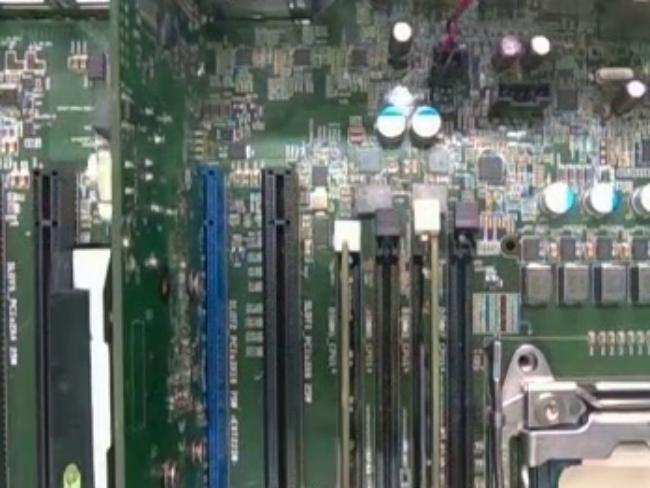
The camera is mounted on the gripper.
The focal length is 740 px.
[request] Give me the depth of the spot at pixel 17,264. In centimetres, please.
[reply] 21.3
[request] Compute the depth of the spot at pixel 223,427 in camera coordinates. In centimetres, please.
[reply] 20.4
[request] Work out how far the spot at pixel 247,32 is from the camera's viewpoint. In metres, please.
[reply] 0.212
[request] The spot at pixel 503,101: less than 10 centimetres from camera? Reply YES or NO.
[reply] NO.
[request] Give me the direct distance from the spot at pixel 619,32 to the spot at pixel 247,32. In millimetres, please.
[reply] 102
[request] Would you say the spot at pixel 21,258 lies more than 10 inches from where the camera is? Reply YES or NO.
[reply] NO.
